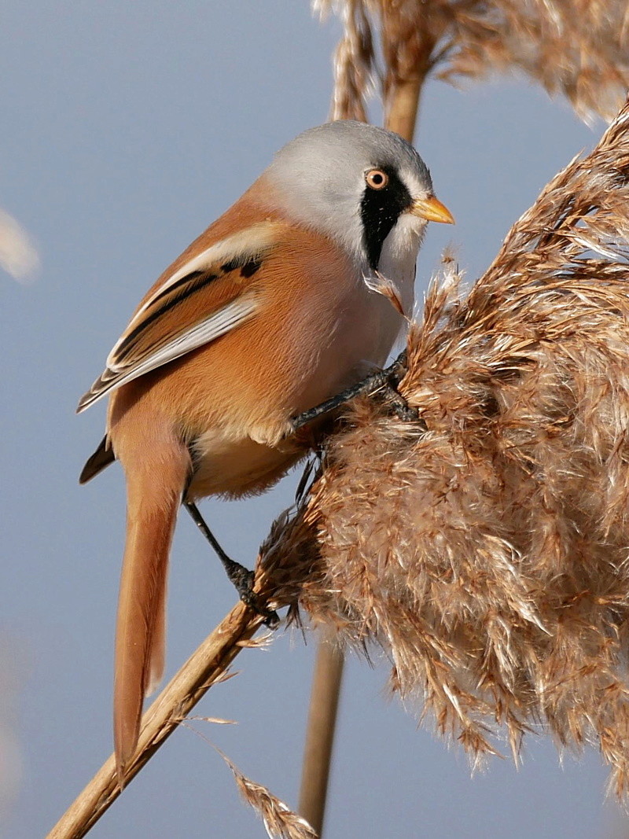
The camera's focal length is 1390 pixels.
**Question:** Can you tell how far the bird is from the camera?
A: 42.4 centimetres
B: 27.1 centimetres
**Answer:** B

